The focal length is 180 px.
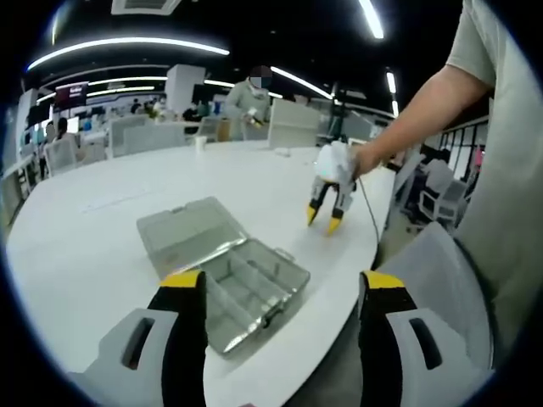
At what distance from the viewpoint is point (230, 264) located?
10.29 inches

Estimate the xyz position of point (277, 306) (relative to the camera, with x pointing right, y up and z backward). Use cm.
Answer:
(-0.1, -12.7, -18.3)

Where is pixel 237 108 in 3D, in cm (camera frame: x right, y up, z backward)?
(-36.7, 79.5, -144.4)

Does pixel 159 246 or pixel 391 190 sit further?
pixel 391 190

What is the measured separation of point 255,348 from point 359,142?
52.93 inches

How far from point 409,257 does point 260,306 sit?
0.813ft

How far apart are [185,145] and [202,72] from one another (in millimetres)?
3780

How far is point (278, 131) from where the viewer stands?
1225 millimetres

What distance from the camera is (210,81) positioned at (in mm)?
3604

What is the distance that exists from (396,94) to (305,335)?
541.1 cm

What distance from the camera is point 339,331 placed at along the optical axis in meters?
0.192

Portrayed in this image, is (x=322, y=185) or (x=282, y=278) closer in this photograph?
(x=282, y=278)

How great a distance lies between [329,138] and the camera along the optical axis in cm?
194.2

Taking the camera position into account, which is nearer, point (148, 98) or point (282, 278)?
point (282, 278)

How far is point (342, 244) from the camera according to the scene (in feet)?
1.259

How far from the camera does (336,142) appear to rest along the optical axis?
0.989ft

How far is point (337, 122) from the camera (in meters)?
1.997

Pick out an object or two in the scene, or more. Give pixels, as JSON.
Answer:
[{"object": "clear plastic box", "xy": [246, 284]}]
